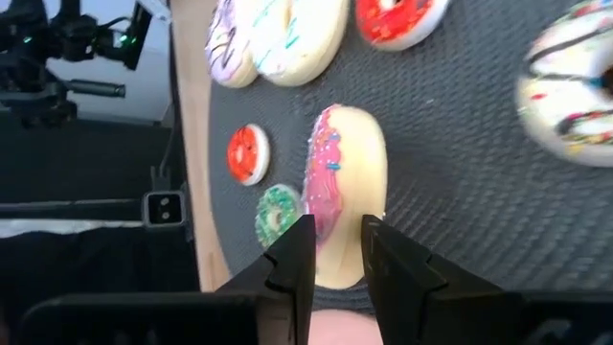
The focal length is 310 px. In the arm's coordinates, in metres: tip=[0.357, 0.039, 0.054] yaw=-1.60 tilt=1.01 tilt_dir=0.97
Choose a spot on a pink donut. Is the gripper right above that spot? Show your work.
Pink donut: pixel (346, 192)
Where the gripper would land: (343, 227)
Error right in the picture ≈ 0.008 m
Error up in the picture ≈ 0.012 m
Picture right, in the arm's axes = (cos(yaw), sin(yaw)) = (cos(-1.60), sin(-1.60)) = (-0.029, -1.000)
Picture up, in the arm's axes = (-sin(yaw), cos(yaw)) = (1.000, -0.029)
Move = error right × picture right + error up × picture up = 0.008 × (-0.029, -1.000) + 0.012 × (1.000, -0.029) = (0.012, -0.008) m
New position = tip + move = (0.357, 0.039) + (0.012, -0.008) = (0.369, 0.031) m
Distance to move = √(0.012² + (-0.008)²) = 0.014 m
Lined up (within 0.02 m)? 0.014 < 0.02, so yes
